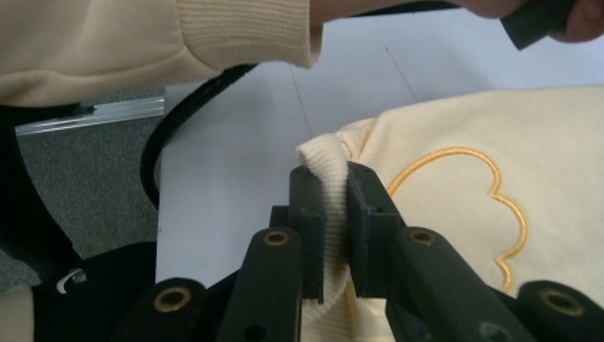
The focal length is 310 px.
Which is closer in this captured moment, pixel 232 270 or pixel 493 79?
pixel 232 270

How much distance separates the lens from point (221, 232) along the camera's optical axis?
0.609 feet

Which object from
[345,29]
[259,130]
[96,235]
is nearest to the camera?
[259,130]

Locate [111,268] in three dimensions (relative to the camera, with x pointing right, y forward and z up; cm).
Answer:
(-15.5, 25.3, -8.0)

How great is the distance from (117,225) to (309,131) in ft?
2.799

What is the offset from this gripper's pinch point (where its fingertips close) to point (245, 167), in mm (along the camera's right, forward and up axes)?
(-46, 98, 11)

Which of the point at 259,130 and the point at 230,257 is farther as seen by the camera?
the point at 259,130

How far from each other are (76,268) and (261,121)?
0.208 metres

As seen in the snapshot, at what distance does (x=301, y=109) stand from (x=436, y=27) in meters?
0.173

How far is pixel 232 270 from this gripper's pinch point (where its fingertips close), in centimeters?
9.2

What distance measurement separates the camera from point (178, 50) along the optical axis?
0.550ft

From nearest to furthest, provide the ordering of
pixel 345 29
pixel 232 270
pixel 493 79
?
pixel 232 270
pixel 493 79
pixel 345 29

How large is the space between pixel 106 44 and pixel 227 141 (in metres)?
0.090

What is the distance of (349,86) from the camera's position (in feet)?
0.838

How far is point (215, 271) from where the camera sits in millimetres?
174

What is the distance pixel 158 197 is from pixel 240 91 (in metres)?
0.102

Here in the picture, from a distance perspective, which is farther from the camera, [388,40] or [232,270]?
[388,40]

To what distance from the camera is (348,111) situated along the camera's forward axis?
24.0 centimetres

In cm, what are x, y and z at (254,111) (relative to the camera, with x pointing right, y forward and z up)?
(-3.6, 23.7, 4.6)

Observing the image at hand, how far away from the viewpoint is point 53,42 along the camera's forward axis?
0.161 metres

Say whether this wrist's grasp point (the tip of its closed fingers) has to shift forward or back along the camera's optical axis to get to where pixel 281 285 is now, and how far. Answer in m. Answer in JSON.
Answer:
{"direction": "back", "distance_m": 0.055}

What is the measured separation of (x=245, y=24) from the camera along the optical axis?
151 mm

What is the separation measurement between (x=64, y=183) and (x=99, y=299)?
90.4 centimetres

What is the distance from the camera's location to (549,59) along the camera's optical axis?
281 millimetres

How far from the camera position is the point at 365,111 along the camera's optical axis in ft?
0.792

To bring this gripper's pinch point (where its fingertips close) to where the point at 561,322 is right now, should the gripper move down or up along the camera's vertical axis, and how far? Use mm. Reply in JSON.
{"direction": "down", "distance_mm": 17}

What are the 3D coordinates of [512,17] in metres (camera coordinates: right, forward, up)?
(0.107, 0.155, 0.078)
